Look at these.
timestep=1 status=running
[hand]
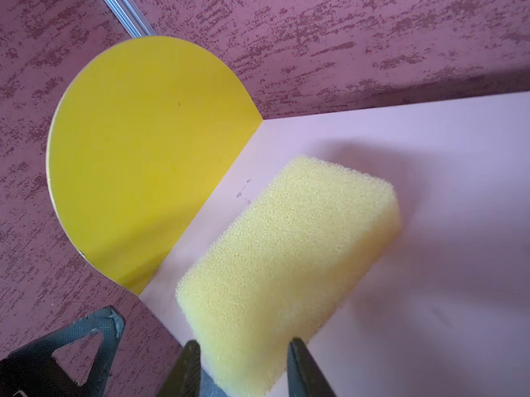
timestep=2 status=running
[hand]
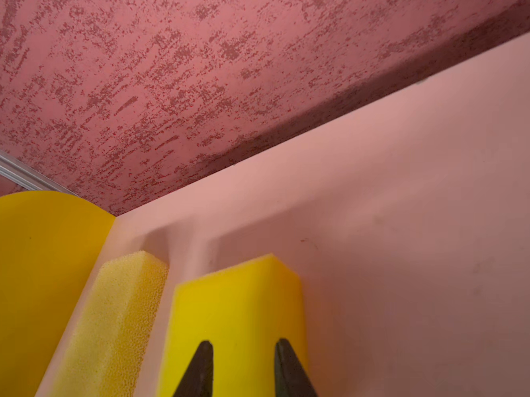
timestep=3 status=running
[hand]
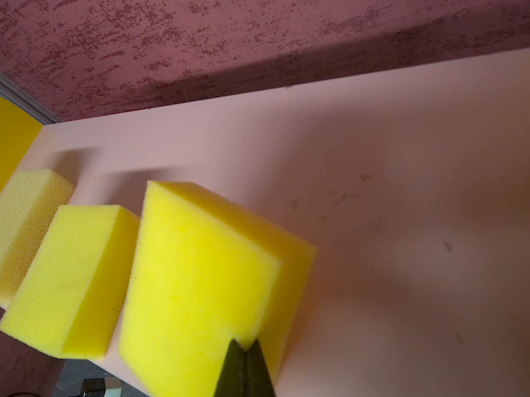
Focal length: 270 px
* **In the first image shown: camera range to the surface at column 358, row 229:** 12 centimeters
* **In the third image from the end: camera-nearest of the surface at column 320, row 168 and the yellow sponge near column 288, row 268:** the yellow sponge near column 288, row 268
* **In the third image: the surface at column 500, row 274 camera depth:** 11 centimeters
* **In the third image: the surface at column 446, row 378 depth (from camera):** 10 centimeters
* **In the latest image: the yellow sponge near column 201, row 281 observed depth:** 10 centimeters
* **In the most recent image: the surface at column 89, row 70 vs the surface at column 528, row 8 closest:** the surface at column 528, row 8
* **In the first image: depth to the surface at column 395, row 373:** 11 centimeters
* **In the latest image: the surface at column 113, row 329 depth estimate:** 16 centimeters
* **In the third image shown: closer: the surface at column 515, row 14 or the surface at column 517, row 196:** the surface at column 517, row 196
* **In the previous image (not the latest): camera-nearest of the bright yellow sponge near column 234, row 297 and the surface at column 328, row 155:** the bright yellow sponge near column 234, row 297
